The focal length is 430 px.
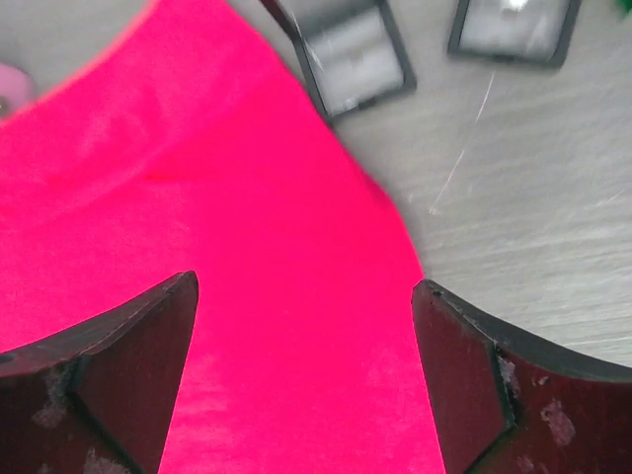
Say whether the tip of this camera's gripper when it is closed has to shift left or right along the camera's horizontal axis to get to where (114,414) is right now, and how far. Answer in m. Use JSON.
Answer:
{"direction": "left", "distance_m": 0.037}

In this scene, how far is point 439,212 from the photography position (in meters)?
0.29

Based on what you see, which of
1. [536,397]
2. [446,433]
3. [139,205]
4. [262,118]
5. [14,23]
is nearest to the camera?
[536,397]

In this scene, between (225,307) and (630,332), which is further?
(225,307)

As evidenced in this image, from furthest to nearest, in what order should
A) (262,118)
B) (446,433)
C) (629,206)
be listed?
(262,118), (629,206), (446,433)

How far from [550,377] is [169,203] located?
31.4 centimetres

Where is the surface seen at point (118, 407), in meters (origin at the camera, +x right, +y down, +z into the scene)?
(-0.042, 0.037, 0.090)

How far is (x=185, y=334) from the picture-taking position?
0.460 feet

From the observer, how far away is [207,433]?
336mm

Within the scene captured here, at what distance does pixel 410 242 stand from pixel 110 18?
31.0 centimetres

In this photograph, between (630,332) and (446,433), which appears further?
(630,332)

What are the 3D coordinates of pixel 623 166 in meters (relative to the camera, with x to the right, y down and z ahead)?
(0.187, -0.043, 0.260)

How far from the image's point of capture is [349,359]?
0.30m

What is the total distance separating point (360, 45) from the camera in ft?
0.98

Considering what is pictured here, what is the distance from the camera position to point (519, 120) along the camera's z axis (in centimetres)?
27.4

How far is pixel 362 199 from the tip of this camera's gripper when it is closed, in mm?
157

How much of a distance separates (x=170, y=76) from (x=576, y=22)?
282 mm

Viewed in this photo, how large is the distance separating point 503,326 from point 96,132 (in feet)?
1.14

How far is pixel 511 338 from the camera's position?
3.55 inches

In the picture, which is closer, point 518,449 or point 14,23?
point 518,449

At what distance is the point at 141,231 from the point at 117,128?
0.277 feet

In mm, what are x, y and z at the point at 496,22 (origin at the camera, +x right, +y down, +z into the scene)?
(115, -137, 271)

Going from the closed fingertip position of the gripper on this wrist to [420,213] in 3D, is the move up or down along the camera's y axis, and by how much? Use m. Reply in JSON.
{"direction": "up", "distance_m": 0.033}

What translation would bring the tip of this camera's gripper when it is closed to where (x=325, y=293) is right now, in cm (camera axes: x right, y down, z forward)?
(1.2, 2.4, 15.9)

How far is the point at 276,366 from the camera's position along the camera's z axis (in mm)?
319

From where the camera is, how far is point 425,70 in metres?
0.29

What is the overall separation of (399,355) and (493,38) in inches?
8.57
